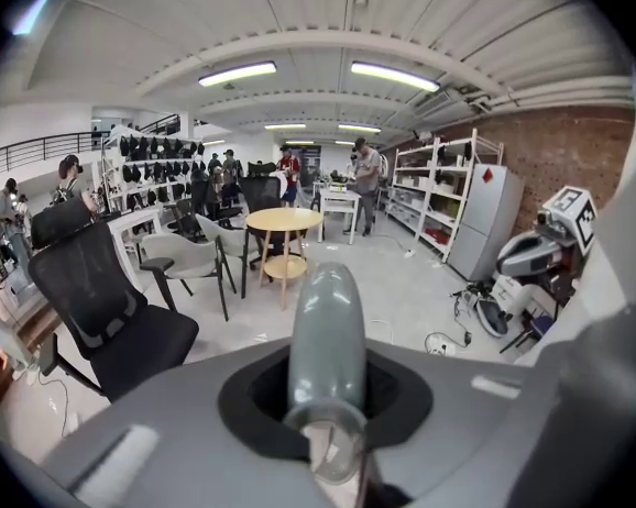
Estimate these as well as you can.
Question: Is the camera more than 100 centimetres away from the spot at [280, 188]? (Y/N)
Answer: Y

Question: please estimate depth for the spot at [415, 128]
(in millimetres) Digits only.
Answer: 3711

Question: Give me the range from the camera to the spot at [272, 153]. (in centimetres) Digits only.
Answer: 528.9

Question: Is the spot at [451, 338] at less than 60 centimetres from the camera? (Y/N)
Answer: N

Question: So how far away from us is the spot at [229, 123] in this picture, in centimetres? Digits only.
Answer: 389.0

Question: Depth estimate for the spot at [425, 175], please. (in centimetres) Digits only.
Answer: 319.4

